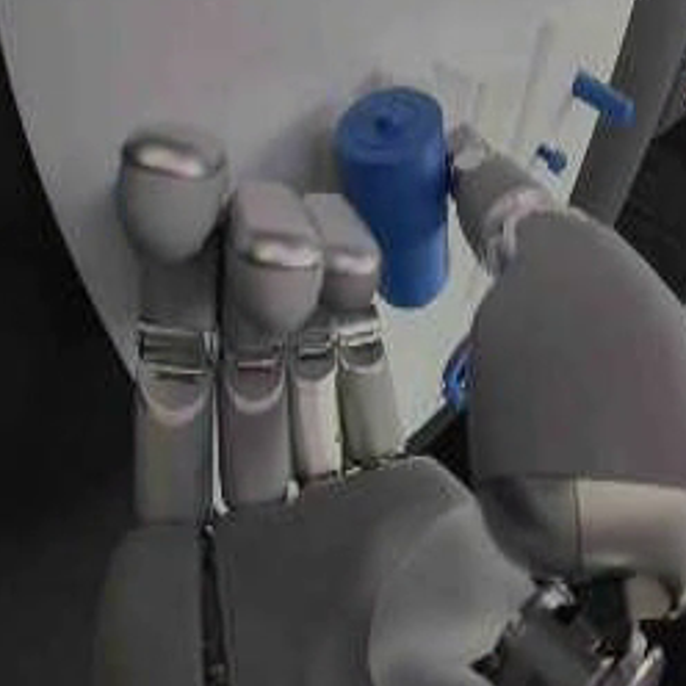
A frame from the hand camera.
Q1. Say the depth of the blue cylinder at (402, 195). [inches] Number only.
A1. 4.5

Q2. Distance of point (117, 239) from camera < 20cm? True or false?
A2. true

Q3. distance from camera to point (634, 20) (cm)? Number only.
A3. 21.3

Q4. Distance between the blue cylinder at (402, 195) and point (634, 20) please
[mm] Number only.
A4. 330

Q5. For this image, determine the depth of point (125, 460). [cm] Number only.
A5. 17.5

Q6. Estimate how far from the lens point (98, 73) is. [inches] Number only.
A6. 3.0

